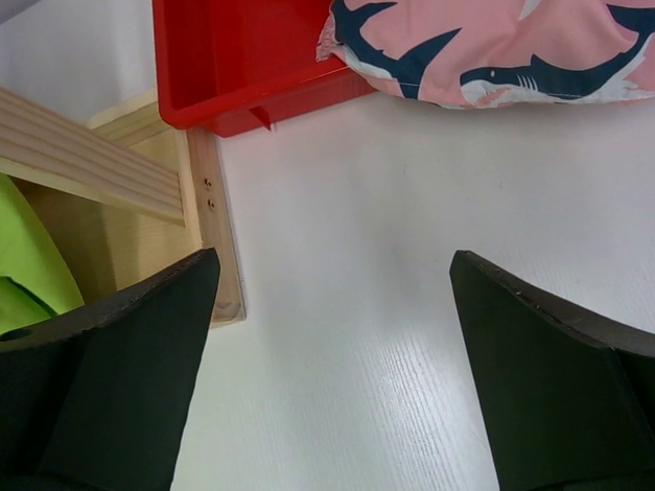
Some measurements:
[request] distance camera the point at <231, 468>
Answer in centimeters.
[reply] 37.2cm.
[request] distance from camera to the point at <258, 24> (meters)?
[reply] 0.430m.
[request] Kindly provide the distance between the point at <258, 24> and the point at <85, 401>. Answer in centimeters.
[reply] 44.4cm.
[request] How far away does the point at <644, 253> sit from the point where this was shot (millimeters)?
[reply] 289mm.
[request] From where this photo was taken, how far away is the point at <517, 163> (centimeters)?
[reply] 32.3cm.
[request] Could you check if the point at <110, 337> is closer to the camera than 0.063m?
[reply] No.
